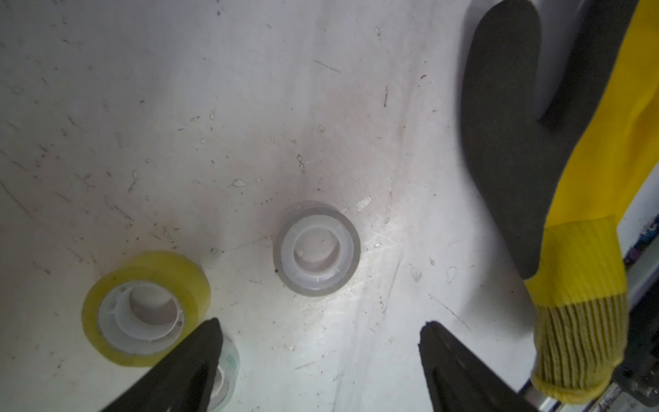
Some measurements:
Which way to the tape roll located at <145, 305> from the tool tip, left or right?
Options: right | left

left

